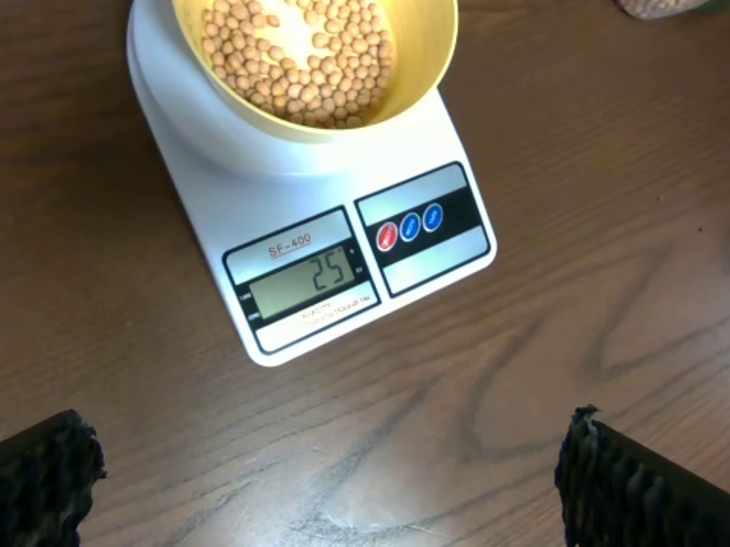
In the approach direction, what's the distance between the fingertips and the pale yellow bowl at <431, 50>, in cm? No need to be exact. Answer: approx. 17 cm
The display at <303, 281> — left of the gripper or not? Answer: yes
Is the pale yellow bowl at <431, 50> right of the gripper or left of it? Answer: right
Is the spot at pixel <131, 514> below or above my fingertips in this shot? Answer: below
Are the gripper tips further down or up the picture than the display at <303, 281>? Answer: down
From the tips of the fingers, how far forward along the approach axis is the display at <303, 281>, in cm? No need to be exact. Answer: approx. 15 cm
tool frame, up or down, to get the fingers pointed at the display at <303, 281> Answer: down
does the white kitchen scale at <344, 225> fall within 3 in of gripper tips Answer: no
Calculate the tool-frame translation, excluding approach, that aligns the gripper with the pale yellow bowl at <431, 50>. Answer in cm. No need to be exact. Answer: right: 4 cm, then up: 6 cm
